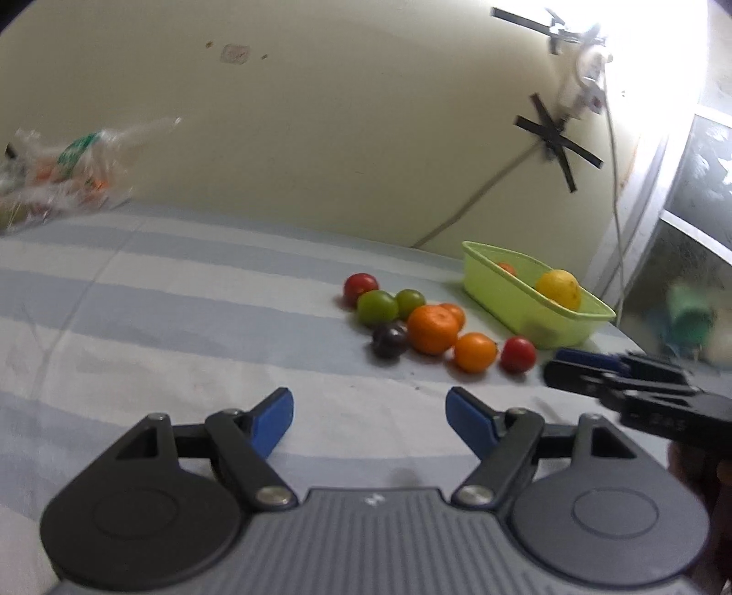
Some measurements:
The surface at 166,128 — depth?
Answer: 0.34 meters.
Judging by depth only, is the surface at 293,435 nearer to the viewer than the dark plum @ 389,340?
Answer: yep
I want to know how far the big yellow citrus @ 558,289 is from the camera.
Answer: Roughly 0.36 meters.
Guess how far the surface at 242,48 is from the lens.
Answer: Looks like 0.31 meters.
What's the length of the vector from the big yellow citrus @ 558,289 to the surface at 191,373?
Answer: They're about 0.38 meters apart.
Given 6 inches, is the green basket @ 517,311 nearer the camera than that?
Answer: nope
